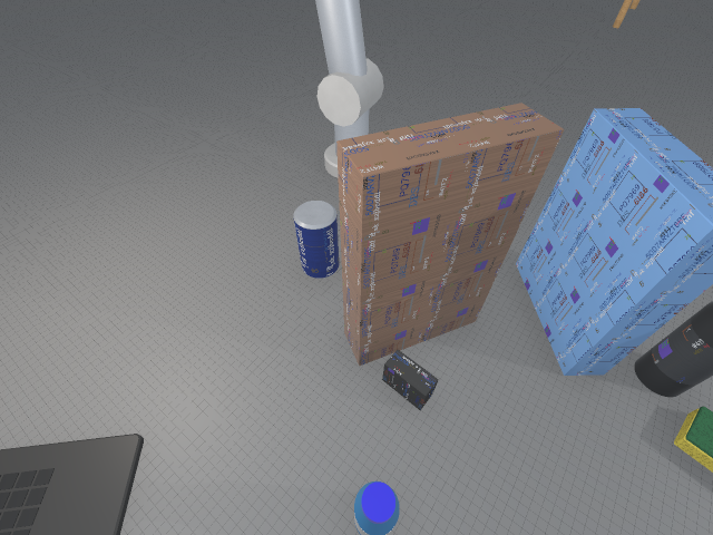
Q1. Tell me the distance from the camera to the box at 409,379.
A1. 444 millimeters

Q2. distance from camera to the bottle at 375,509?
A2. 310 millimeters

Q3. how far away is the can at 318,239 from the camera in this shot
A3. 541 millimeters

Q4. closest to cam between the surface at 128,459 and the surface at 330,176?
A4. the surface at 128,459

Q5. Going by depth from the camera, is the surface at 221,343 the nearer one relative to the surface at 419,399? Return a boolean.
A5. false

